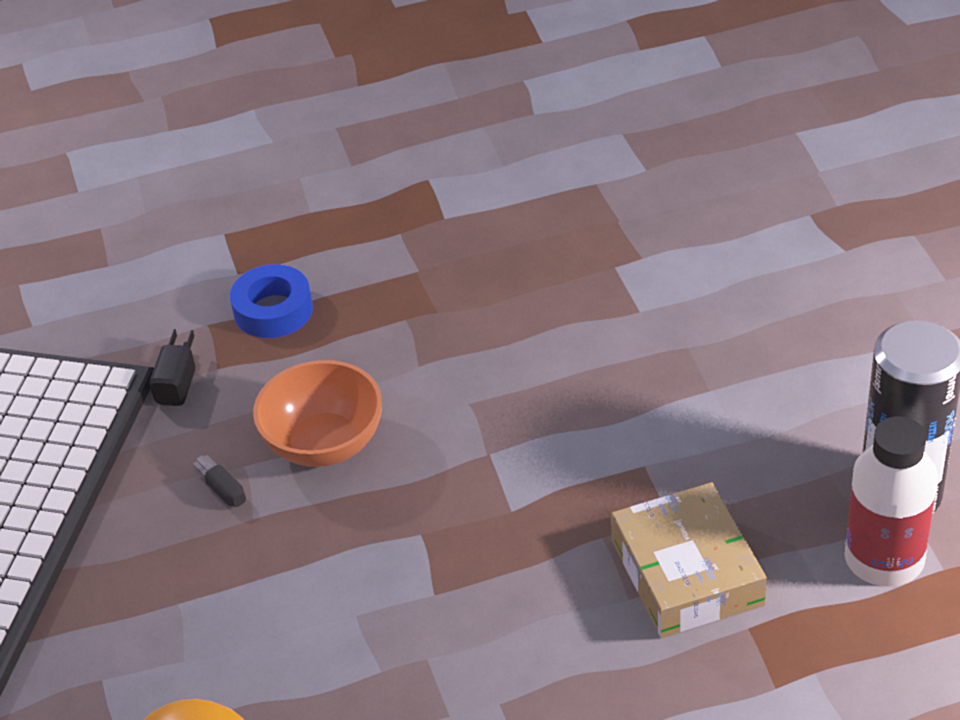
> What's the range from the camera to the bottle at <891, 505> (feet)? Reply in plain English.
From where the picture was taken, the bottle at <891, 505> is about 3.7 feet away.
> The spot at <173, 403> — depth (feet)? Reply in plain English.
The distance from the camera to the spot at <173, 403> is 4.3 feet.
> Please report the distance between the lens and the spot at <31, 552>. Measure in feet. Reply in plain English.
In camera coordinates, the spot at <31, 552> has a depth of 4.0 feet.
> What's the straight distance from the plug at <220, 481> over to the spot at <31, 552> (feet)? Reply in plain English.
Going straight from the plug at <220, 481> to the spot at <31, 552> covers 0.4 feet.
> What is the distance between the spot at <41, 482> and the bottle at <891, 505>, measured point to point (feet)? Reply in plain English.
Between the spot at <41, 482> and the bottle at <891, 505>, the distance is 1.8 feet.
